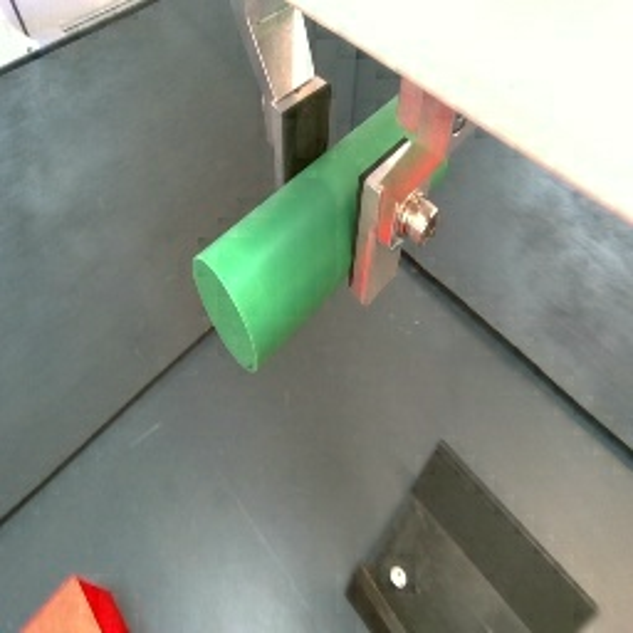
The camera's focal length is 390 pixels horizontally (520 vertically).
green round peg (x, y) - column 297, row 243
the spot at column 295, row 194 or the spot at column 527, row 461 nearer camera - the spot at column 295, row 194
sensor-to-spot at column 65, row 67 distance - 30.0 centimetres
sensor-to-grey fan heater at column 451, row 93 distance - grey fan heater not visible
